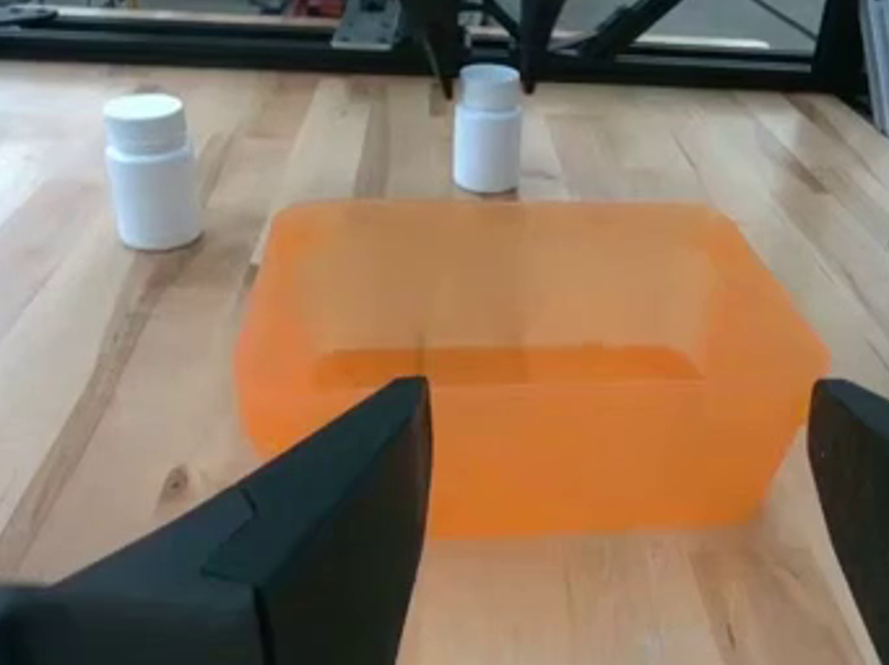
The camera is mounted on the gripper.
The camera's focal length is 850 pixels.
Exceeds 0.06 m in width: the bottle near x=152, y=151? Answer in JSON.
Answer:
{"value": false}
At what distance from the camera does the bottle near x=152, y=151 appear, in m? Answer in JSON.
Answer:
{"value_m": 0.411}
